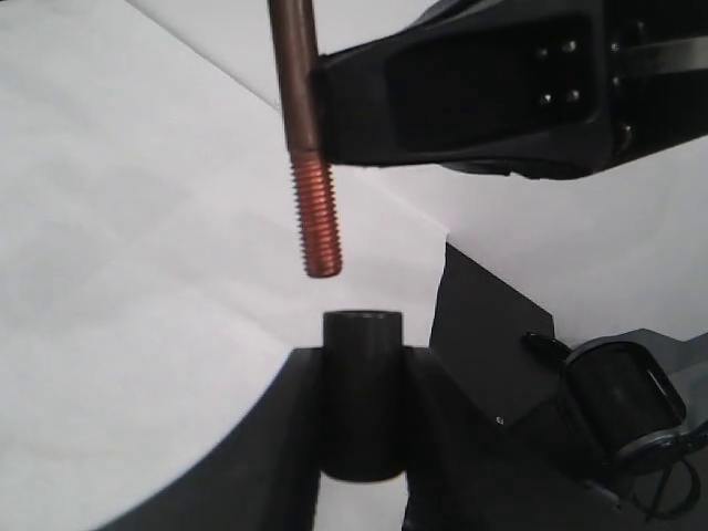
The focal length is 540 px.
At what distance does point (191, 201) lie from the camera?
530 mm

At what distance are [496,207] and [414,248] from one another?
0.406 feet

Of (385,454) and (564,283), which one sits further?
(564,283)

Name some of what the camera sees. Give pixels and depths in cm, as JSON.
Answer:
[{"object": "copper-coloured hex-headed metal bolt", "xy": [310, 165], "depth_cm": 13.9}, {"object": "short black cylindrical sleeve", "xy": [361, 376], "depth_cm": 10.8}]

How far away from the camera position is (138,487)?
0.33m

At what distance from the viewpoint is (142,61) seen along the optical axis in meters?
0.66

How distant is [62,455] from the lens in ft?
1.05

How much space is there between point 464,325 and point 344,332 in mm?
544

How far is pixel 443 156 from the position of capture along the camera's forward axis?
0.462ft

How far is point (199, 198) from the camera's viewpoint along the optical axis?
1.770 feet

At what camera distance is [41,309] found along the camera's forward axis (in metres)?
0.38

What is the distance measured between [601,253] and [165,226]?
0.53 metres

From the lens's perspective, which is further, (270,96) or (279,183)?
(270,96)

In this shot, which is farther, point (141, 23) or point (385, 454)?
point (141, 23)

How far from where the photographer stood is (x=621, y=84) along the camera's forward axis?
0.14 meters

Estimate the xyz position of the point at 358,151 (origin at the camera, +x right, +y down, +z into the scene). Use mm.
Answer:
(1, -23, 141)

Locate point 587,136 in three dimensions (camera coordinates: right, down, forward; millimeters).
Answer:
(58, -26, 138)

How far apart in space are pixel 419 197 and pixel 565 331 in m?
0.28
